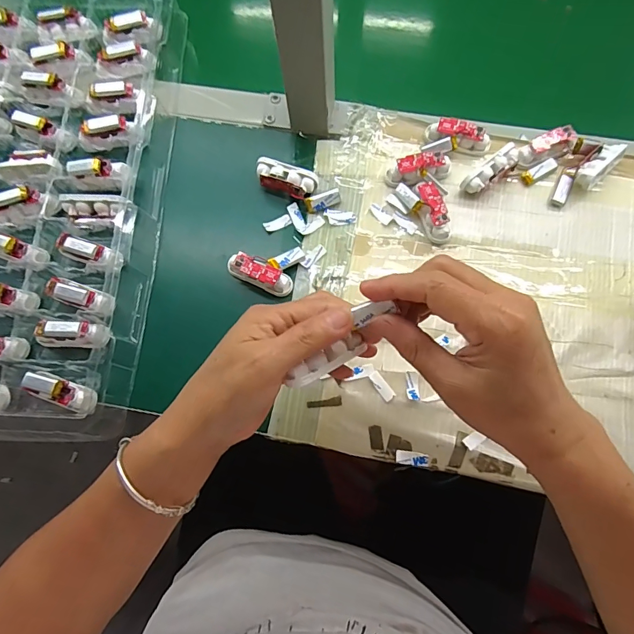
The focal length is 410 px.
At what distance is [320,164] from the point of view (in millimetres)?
418

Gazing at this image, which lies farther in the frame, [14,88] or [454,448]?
[14,88]

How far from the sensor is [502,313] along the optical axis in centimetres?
20.6

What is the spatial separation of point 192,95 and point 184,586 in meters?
0.499

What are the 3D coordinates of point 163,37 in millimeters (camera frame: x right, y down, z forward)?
(-161, -293, 447)

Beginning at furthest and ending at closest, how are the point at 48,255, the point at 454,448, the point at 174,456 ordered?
the point at 48,255
the point at 454,448
the point at 174,456

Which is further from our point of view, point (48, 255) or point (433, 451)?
point (48, 255)

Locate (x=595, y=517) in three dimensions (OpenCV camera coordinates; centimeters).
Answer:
(16.3, 11.7, 23.6)

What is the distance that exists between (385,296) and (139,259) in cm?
24.8

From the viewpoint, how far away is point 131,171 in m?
0.397

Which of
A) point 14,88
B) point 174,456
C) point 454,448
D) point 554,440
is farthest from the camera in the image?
point 14,88

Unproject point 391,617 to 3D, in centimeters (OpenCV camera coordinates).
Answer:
(6.2, 25.1, 33.8)

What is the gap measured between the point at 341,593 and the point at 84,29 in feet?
2.040

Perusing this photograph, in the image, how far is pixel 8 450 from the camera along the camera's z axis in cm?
105.7

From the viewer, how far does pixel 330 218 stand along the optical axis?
398 millimetres

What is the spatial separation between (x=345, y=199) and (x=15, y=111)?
1.087 ft

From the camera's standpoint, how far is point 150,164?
421 millimetres

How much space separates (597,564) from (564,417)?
0.107m

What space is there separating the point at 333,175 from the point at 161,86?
0.655 feet

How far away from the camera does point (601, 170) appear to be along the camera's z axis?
14.69 inches

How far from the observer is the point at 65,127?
16.46 inches

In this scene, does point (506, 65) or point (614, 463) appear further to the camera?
point (506, 65)

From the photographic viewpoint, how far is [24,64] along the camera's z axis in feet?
1.454
